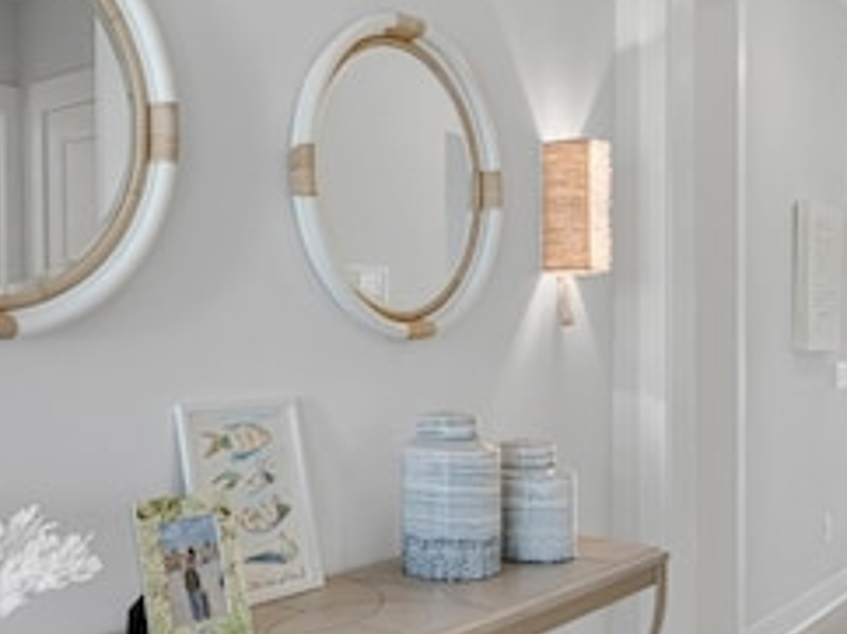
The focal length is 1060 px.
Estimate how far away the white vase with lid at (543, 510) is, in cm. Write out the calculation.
Endpoints: (536, 441), (539, 564)
True size ≈ 24.8 cm
Size in pixels = √((539 - 536)² + (564 - 441)²) = 123 px
Distance from the camera = focal length × true size / size in pixels = 1060 × 24.8 / 123 = 213.7 cm
